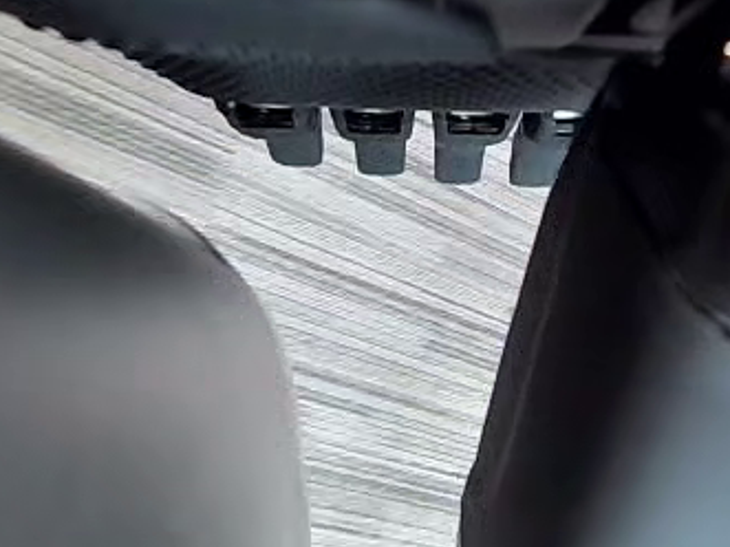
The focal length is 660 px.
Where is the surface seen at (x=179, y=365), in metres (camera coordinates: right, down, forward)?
(-0.037, 0.019, 0.141)

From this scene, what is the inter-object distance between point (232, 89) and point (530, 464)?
5.5cm

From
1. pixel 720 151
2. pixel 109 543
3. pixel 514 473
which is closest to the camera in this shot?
pixel 720 151

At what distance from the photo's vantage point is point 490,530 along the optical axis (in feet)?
0.228

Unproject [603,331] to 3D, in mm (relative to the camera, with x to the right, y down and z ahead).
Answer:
(20, 5, 52)

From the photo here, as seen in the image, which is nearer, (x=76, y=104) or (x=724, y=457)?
(x=724, y=457)

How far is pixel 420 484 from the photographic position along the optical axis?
706mm

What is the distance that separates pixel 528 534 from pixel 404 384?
2.160 ft

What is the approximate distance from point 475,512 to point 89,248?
0.087 m

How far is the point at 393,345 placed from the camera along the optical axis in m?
0.714

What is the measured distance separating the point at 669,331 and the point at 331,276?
2.142 feet

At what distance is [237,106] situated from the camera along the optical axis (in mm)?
108

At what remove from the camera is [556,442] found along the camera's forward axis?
2.29 inches

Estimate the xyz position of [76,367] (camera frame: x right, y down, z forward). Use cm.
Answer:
(-4.3, 1.4, 10.7)

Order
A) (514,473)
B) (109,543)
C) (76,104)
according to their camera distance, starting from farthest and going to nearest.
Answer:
(76,104)
(109,543)
(514,473)

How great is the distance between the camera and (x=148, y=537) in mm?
105

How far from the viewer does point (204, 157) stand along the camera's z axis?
66.0 cm

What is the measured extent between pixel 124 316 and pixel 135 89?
574 mm

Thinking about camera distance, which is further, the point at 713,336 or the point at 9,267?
the point at 9,267

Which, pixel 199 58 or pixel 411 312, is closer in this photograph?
pixel 199 58

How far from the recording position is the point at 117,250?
5.53 inches

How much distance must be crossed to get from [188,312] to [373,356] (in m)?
0.550

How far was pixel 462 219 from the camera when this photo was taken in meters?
0.766
